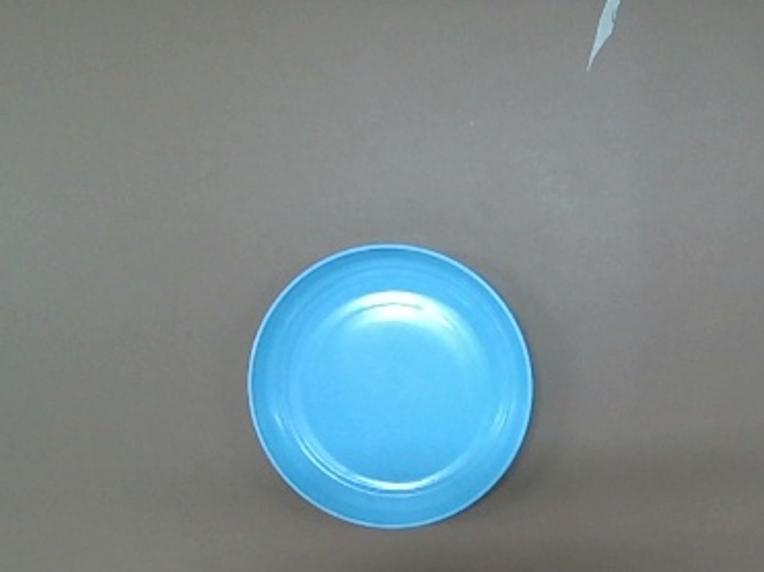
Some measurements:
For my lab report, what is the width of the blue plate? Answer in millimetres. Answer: 196mm
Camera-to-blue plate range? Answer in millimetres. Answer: 569mm
